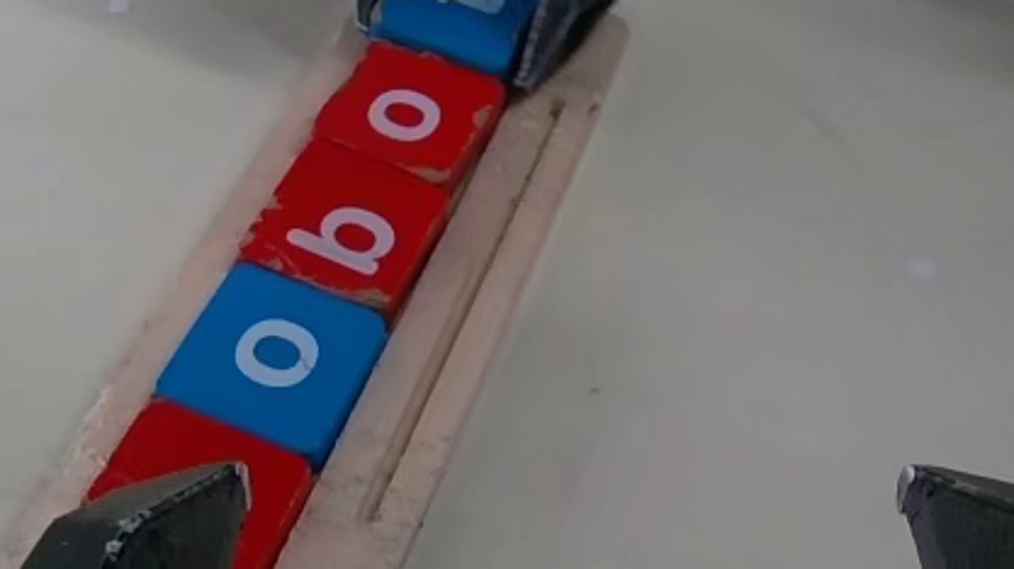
<question>depth from camera for the blue block @ (280, 353)
A. 14 inches B. 7 inches</question>
<answer>B.</answer>
<question>Does a 3 inches opening suffice to grasp the blue block @ (280, 353) across its width?
A. Yes B. No</question>
<answer>A.</answer>
